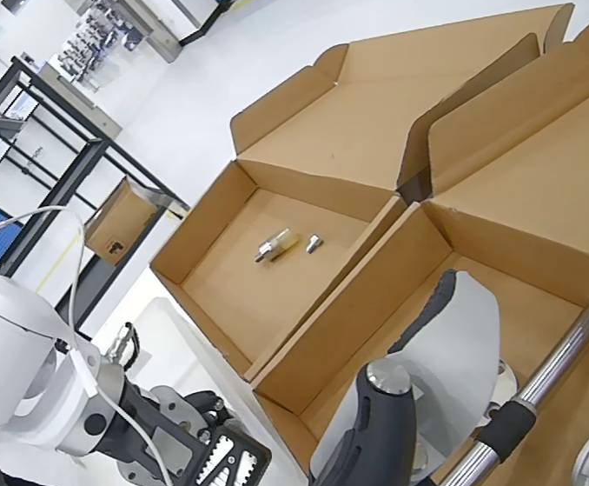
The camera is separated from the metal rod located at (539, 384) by 11.5 inches.
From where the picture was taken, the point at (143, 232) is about 54.7 inches away.
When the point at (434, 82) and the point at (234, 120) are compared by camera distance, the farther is the point at (234, 120).
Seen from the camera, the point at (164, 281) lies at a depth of 23.4 inches.
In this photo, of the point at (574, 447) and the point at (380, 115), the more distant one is the point at (380, 115).
